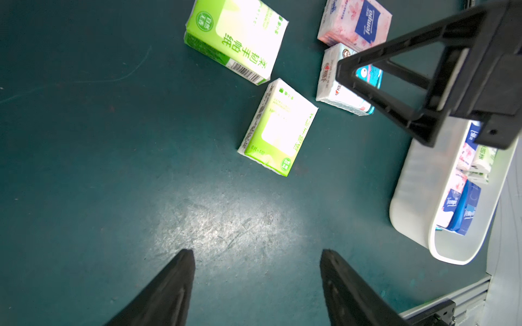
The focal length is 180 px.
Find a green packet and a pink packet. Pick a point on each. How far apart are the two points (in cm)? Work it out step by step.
Green packet: pixel (283, 118), depth ≈ 16.8 cm
Pink packet: pixel (356, 22), depth ≈ 18.3 cm
Gap across the image ≈ 12.0 cm
Depth gap = 18.3 - 16.8 = 1.5 cm
Total distance = √(gap across the image² + depth gap²) = √(12.0² + 1.5²) = 12.1 cm
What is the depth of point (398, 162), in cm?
28.2
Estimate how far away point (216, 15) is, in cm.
13.6
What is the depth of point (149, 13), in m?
0.142
